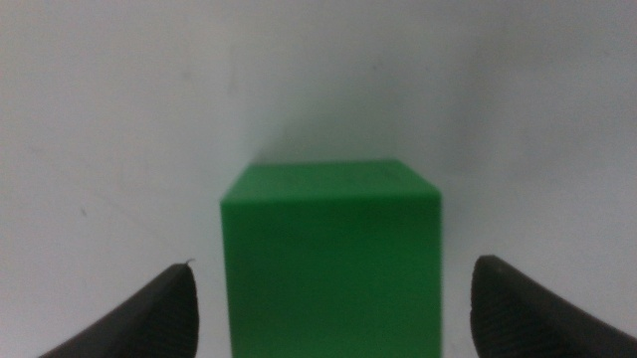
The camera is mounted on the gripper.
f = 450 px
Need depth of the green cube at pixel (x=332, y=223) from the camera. Roughly 10.8 centimeters from the viewpoint.
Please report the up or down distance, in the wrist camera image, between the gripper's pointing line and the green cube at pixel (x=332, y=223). Roughly 2.3 centimeters up.
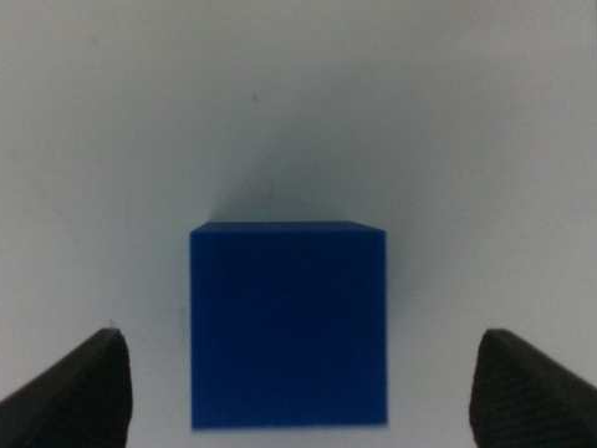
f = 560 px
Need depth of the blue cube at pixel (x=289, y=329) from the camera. Roughly 13.4 centimeters from the viewpoint.
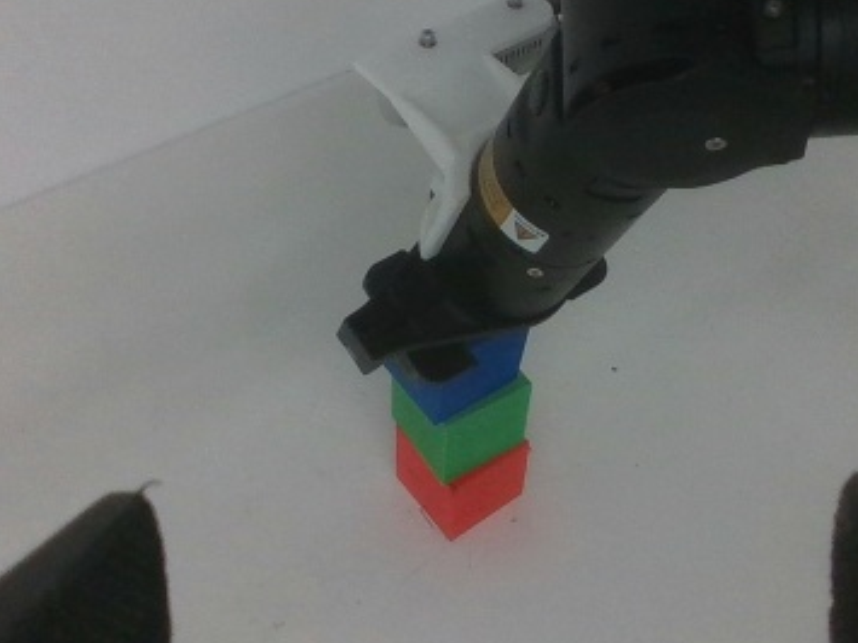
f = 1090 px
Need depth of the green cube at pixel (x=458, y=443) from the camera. Roughly 52.6 centimeters from the viewpoint.
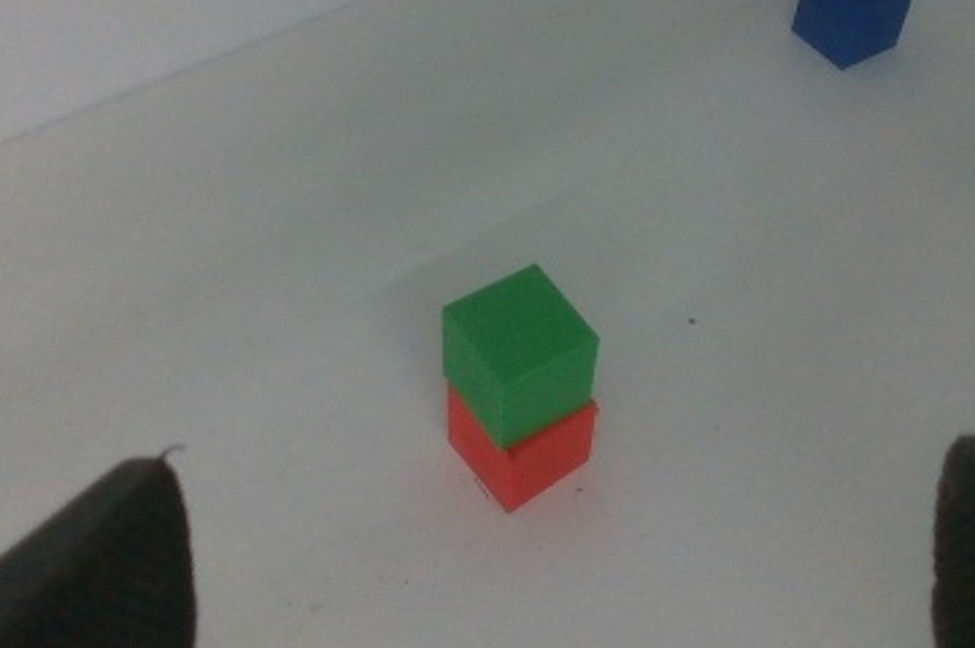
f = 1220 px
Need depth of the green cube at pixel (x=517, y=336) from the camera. Roughly 51.9 centimeters from the viewpoint.
